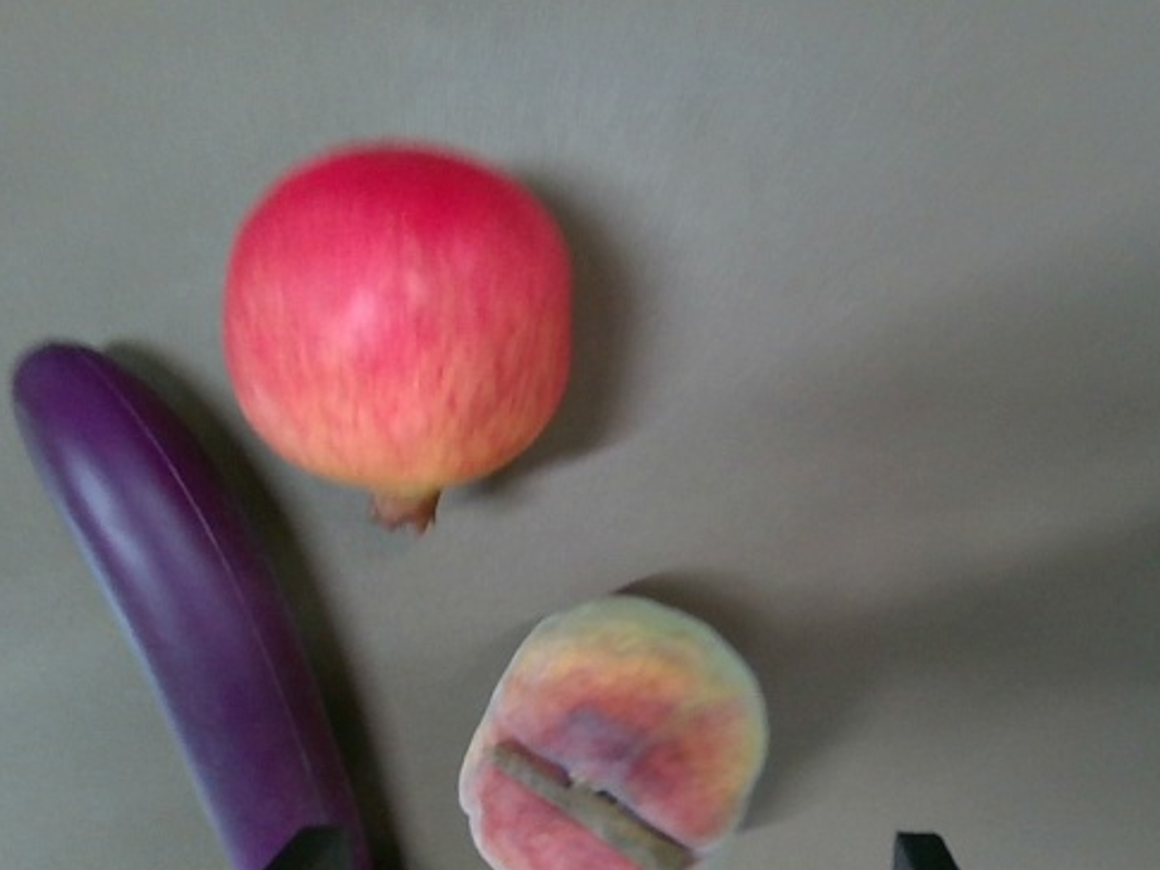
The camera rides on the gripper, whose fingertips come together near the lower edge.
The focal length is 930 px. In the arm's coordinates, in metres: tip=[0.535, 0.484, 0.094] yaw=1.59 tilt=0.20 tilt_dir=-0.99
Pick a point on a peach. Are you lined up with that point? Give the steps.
Peach: pixel (613, 766)
Where the gripper would land: (666, 758)
Offset right in the image ≈ -0.013 m
Offset up in the image ≈ -0.004 m
Image right, in the arm's axes = (cos(yaw), sin(yaw)) = (cos(1.59), sin(1.59)) = (-0.019, 1.000)
Image up, in the arm's axes = (-sin(yaw), cos(yaw)) = (-1.000, -0.019)
Move = offset right × image right + offset up × image up = -0.013 × (-0.019, 1.000) + (-0.004) × (-1.000, -0.019) = (0.004, -0.013) m
Target = tip + move = (0.535, 0.484) + (0.004, -0.013) = (0.539, 0.471) m
Length of the move = √(0.004² + (-0.013)²) = 0.014 m
Lined up (within 0.02 m)? 0.014 < 0.02, so yes
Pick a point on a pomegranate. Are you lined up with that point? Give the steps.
Pomegranate: pixel (398, 326)
Where the gripper would land: (666, 758)
Offset right in the image ≈ -0.049 m
Offset up in the image ≈ 0.092 m
Image right, in the arm's axes = (cos(yaw), sin(yaw)) = (cos(1.59), sin(1.59)) = (-0.019, 1.000)
Image up, in the arm's axes = (-sin(yaw), cos(yaw)) = (-1.000, -0.019)
Move = offset right × image right + offset up × image up = -0.049 × (-0.019, 1.000) + 0.092 × (-1.000, -0.019) = (-0.091, -0.051) m
Target = tip + move = (0.535, 0.484) + (-0.091, -0.051) = (0.444, 0.433) m
Length of the move = √((-0.091)² + (-0.051)²) = 0.104 m
Lined up (within 0.02 m)? 0.104 ≥ 0.02, so no
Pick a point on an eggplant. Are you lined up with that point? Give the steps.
Eggplant: pixel (197, 613)
Where the gripper would land: (666, 758)
Offset right in the image ≈ -0.127 m
Offset up in the image ≈ 0.020 m
Image right, in the arm's axes = (cos(yaw), sin(yaw)) = (cos(1.59), sin(1.59)) = (-0.019, 1.000)
Image up, in the arm's axes = (-sin(yaw), cos(yaw)) = (-1.000, -0.019)
Move = offset right × image right + offset up × image up = -0.127 × (-0.019, 1.000) + 0.020 × (-1.000, -0.019) = (-0.018, -0.127) m
Target = tip + move = (0.535, 0.484) + (-0.018, -0.127) = (0.517, 0.357) m
Length of the move = √((-0.018)² + (-0.127)²) = 0.128 m
Lined up (within 0.02 m)? 0.128 ≥ 0.02, so no
